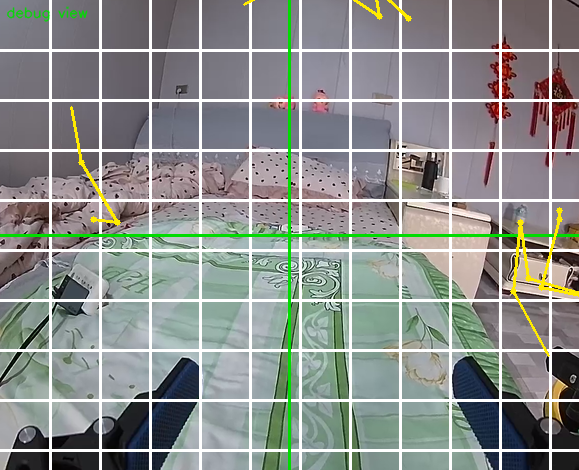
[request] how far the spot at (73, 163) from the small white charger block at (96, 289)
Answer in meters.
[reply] roughly 1.69 meters
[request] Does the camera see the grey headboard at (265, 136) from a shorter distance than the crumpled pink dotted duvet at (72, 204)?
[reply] no
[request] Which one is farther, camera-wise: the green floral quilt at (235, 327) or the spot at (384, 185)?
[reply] the spot at (384, 185)
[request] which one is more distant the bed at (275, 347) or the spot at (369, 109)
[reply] the spot at (369, 109)
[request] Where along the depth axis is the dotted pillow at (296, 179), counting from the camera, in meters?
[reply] roughly 1.82 meters
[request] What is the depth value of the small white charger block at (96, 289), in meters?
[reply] roughly 0.53 meters
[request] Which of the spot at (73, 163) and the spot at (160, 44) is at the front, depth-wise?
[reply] the spot at (73, 163)
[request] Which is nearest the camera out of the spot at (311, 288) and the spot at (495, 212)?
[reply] the spot at (311, 288)
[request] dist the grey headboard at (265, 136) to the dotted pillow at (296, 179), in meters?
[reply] roughly 0.59 meters
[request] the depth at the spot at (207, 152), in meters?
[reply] roughly 2.21 meters
